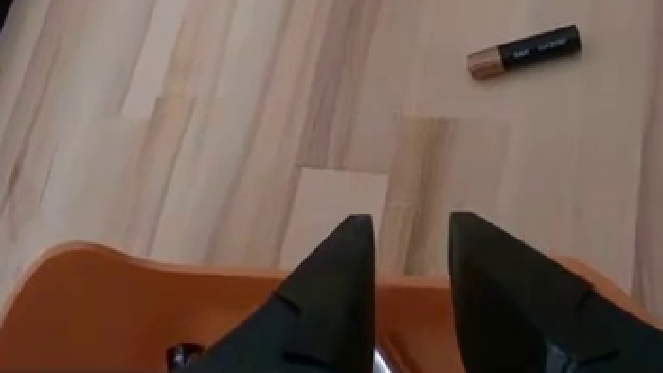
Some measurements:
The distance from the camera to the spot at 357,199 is twenty-five centimetres.
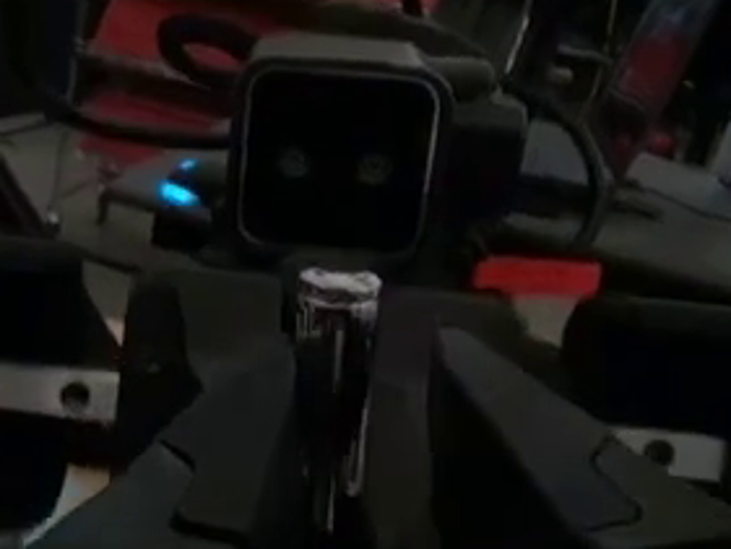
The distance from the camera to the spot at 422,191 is twenty centimetres.
